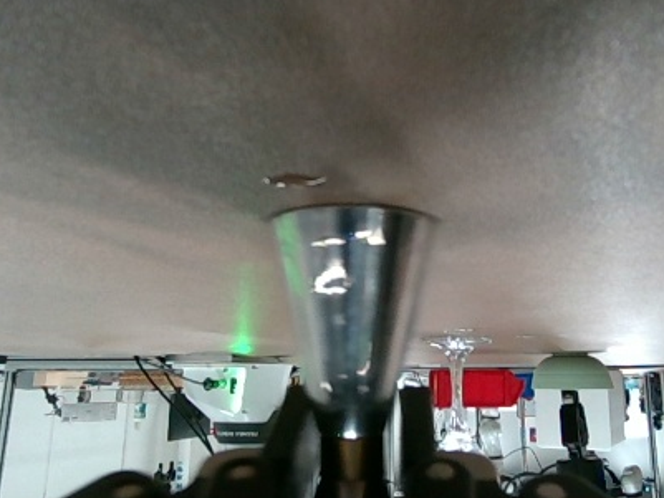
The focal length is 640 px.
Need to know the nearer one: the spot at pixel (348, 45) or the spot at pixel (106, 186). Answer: spot at pixel (348, 45)
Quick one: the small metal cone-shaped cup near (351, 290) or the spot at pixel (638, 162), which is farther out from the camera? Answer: small metal cone-shaped cup near (351, 290)
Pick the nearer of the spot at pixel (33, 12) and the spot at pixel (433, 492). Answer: spot at pixel (33, 12)
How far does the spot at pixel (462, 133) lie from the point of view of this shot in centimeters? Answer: 9.4
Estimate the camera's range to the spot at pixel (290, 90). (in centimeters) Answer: 8.1
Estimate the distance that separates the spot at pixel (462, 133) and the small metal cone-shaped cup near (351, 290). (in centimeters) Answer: 5.0
